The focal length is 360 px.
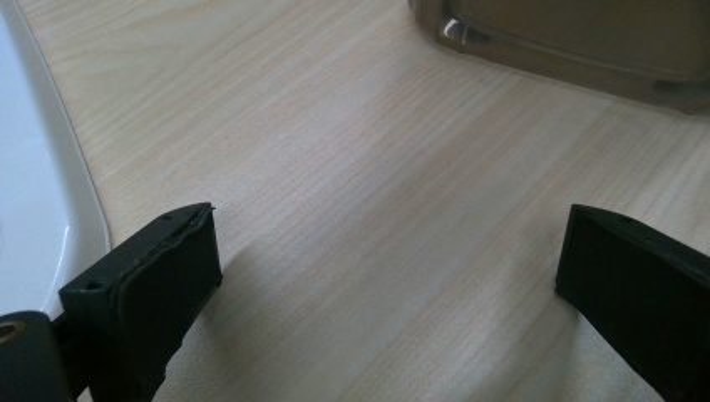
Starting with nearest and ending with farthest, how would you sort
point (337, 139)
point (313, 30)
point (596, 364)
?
1. point (596, 364)
2. point (337, 139)
3. point (313, 30)

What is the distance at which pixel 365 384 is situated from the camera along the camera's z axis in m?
0.090

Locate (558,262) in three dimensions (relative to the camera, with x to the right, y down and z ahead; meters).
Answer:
(0.058, 0.017, 0.104)

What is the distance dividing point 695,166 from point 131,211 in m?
0.180

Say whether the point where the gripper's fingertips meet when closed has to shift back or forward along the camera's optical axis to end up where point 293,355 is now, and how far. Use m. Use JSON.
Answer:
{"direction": "back", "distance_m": 0.021}

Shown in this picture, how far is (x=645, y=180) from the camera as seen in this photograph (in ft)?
0.378

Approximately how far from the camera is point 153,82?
0.432ft

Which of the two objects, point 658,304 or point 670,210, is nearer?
point 658,304

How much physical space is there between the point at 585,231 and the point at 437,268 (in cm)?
3.8

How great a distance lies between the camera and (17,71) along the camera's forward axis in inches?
5.15

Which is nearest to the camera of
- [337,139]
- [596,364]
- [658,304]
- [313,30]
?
[658,304]

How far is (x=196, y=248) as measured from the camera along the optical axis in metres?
0.078

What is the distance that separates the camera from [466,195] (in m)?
0.113

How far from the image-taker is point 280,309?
9.8cm

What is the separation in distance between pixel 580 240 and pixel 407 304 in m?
0.044

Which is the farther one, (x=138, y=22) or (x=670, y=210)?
(x=138, y=22)

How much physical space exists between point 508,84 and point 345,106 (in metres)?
0.060

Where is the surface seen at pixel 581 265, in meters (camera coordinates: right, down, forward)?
(0.050, 0.014, 0.080)

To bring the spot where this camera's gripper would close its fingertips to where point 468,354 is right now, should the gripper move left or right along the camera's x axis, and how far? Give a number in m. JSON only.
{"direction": "right", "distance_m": 0.019}

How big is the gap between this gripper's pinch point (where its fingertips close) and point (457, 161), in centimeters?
3.2

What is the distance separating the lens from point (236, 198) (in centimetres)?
11.2

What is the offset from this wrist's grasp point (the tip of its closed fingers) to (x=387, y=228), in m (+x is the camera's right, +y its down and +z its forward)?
(0.000, 0.001, -0.006)

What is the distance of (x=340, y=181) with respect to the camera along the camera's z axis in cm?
11.5

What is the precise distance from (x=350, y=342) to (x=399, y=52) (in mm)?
105

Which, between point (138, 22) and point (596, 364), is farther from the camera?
point (138, 22)

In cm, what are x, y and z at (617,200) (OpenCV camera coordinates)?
(8.1, 0.0, 11.2)
